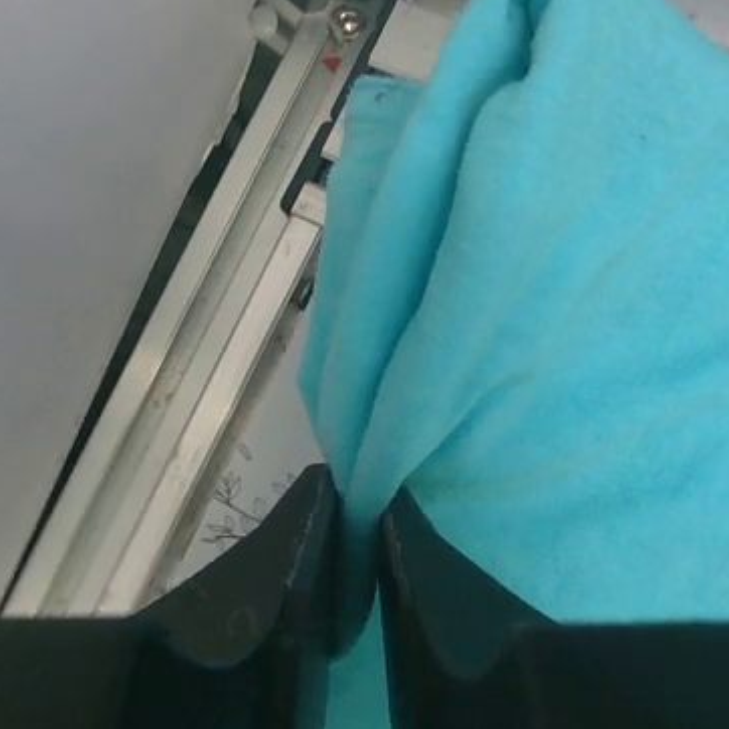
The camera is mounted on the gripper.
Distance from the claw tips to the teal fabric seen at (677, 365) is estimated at 69 millimeters.
